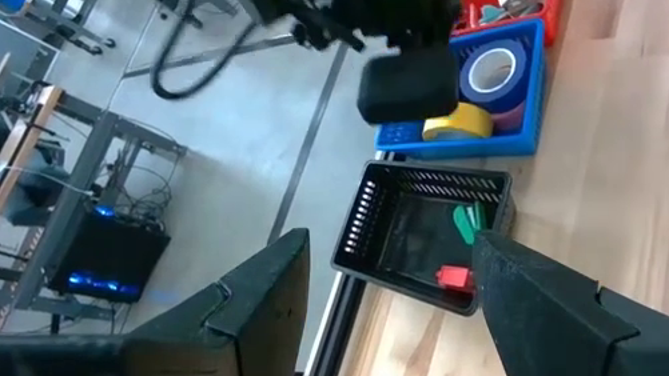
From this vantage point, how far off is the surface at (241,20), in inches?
121.5 inches
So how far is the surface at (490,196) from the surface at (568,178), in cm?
6.3 centimetres
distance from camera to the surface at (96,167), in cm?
278.4 centimetres
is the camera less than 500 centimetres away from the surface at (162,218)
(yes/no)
Yes
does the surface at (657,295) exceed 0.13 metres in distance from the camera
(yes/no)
Yes
